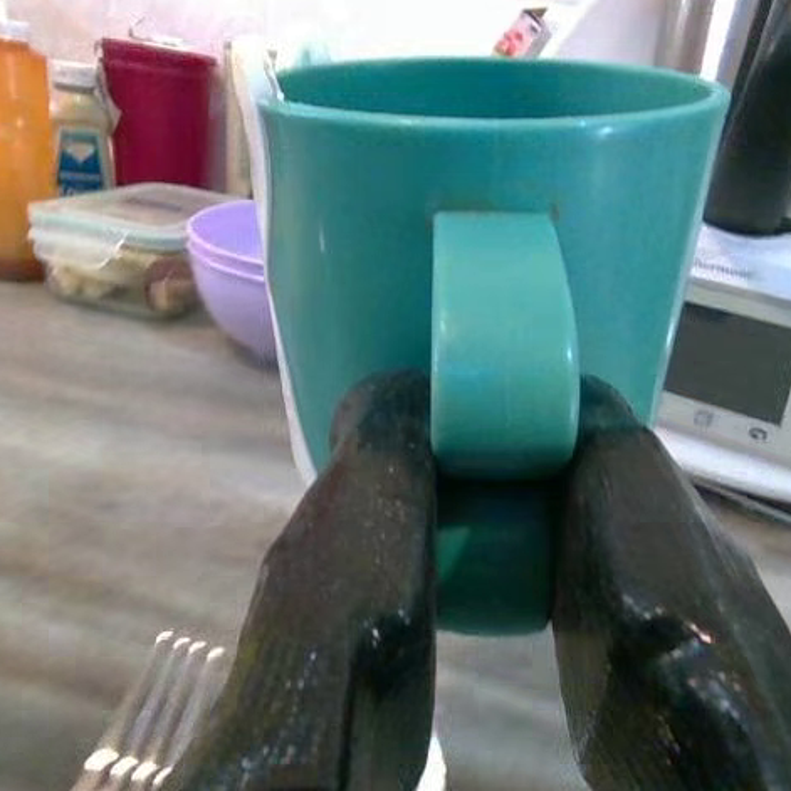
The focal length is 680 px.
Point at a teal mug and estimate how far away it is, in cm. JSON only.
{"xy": [486, 219], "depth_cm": 8.5}
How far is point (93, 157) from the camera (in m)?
0.60
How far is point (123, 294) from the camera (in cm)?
43.5
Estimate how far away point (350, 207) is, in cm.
9.4
